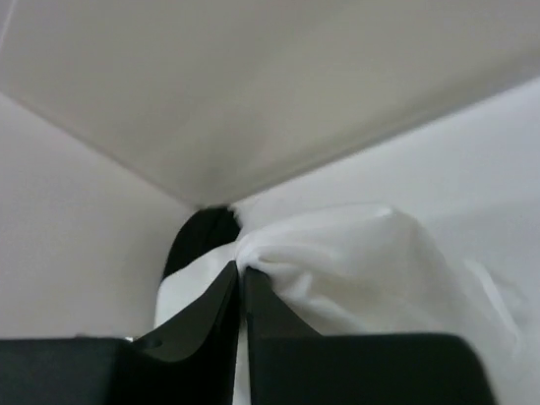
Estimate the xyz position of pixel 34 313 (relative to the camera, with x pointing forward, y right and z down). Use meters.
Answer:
(0.736, -0.466, 0.219)

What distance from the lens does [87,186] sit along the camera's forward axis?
880 millimetres

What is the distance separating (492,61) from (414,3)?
0.435ft

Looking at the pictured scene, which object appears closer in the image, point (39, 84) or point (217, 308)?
point (217, 308)

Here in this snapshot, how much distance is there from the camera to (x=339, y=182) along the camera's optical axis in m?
0.702

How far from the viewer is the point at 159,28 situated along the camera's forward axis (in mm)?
556

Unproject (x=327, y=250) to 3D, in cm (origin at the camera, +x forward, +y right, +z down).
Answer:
(13.8, 2.0, 1.7)

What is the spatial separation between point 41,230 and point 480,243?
79.4cm

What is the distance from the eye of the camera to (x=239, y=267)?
136 millimetres

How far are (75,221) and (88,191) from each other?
0.080 m

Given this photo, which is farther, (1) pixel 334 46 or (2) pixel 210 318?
(1) pixel 334 46

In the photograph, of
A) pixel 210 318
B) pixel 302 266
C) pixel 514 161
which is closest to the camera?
pixel 210 318

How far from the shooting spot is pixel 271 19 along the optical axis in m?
0.513

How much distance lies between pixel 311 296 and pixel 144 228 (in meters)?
0.884

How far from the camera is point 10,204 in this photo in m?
0.755

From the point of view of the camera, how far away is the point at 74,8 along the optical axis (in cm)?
55.3

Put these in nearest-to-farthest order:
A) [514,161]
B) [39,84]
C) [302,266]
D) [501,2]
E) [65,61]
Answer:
[302,266] → [501,2] → [514,161] → [65,61] → [39,84]

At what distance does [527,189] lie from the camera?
454mm

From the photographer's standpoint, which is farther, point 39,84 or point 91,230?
point 91,230

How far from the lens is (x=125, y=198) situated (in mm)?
942

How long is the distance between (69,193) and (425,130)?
73.4 cm

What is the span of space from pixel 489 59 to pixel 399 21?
0.128 m

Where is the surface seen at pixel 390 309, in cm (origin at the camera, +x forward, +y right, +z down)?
(15.5, 4.8, 4.3)
